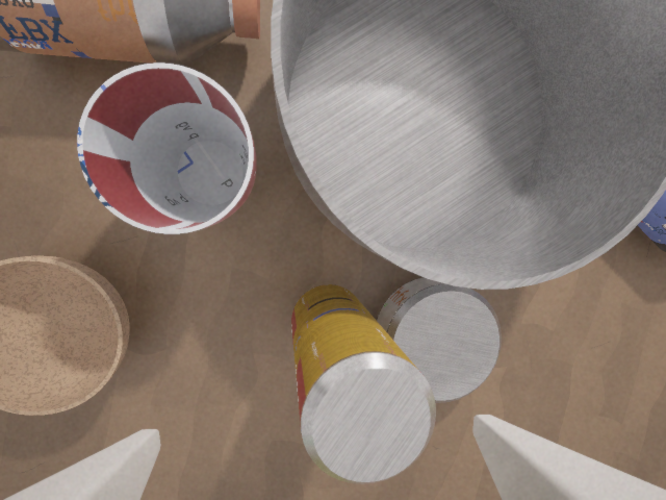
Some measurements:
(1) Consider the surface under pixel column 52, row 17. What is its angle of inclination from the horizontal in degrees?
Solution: ~50 deg
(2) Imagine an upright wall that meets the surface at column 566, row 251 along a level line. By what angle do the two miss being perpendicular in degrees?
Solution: ~90 deg
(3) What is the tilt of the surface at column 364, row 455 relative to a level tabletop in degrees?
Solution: ~0 deg
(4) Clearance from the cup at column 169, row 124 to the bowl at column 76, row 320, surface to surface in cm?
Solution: ~5 centimetres
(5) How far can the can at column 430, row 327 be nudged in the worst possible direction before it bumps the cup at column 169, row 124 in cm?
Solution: ~12 centimetres
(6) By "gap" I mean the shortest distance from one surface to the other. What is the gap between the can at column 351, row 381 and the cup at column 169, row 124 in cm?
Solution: ~7 centimetres
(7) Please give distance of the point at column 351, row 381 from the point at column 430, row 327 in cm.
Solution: ~12 centimetres
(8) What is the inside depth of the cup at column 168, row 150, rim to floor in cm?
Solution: ~9 centimetres
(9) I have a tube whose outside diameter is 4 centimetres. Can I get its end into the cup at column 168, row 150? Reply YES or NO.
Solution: YES
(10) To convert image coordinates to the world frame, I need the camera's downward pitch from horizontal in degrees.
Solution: ~80 deg
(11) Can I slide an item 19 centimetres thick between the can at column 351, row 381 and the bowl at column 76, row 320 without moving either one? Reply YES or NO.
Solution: NO
